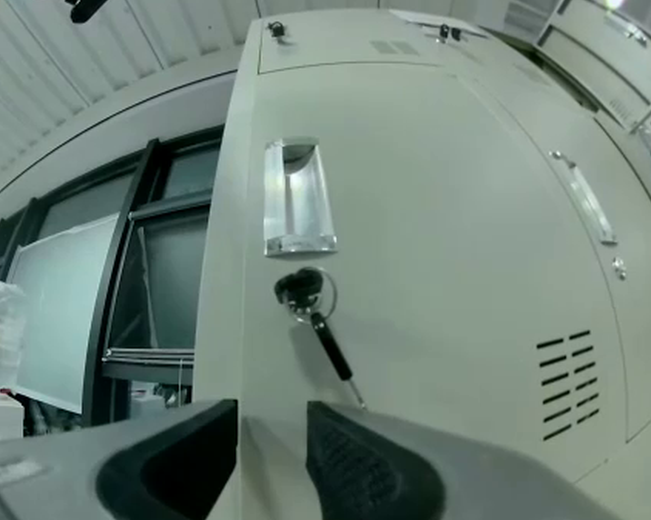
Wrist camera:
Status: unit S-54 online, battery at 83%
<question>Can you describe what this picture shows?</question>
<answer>A gripper's two jaws are in front of a pale locker with recessed metal handles, vent slots and hanging keys, with dark-framed windows to the left.</answer>
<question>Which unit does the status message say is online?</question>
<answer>The status message says unit S-54 is online.</answer>
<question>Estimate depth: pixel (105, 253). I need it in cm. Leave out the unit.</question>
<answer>102.2</answer>
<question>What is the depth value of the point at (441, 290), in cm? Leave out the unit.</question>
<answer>13.5</answer>
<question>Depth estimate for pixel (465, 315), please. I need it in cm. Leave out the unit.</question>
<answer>12.9</answer>
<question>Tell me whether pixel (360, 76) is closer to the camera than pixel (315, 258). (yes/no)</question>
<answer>no</answer>
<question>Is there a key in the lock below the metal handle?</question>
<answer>Yes, a key is in the lock, with a ring and another key hanging from it.</answer>
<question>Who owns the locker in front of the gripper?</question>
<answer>I can't tell from the photo.</answer>
